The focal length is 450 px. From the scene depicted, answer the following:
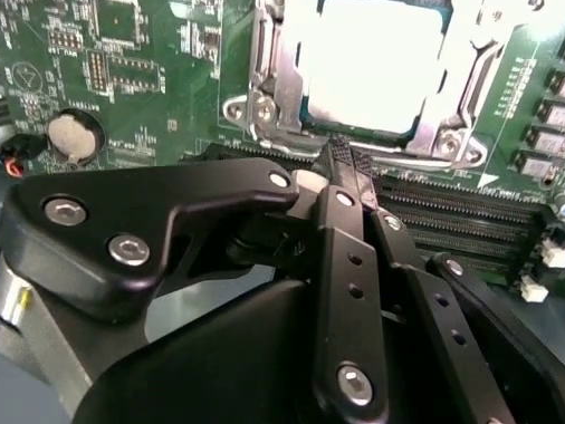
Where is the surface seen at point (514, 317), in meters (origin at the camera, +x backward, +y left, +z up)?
(-0.105, -0.056, -0.026)

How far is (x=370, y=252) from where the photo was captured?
98mm

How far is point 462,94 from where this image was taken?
5.87 inches

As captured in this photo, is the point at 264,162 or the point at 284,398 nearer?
the point at 284,398

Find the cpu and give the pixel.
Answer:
(382, 51)

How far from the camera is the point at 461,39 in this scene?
138 millimetres

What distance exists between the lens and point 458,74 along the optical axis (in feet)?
0.474

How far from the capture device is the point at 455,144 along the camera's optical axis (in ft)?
0.522

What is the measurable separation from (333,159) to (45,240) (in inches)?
3.69

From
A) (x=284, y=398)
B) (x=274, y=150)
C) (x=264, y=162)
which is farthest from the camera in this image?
(x=274, y=150)

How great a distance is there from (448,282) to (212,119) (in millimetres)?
110

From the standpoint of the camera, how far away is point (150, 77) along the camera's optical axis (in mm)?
170

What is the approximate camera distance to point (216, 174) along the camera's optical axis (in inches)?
4.03

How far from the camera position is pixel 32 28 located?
0.167 metres

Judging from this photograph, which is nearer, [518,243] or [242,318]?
[242,318]

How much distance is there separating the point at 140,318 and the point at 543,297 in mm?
169

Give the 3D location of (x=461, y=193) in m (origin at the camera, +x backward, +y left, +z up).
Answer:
(-0.176, -0.073, 0.008)

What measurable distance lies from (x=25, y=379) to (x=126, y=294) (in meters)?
0.104
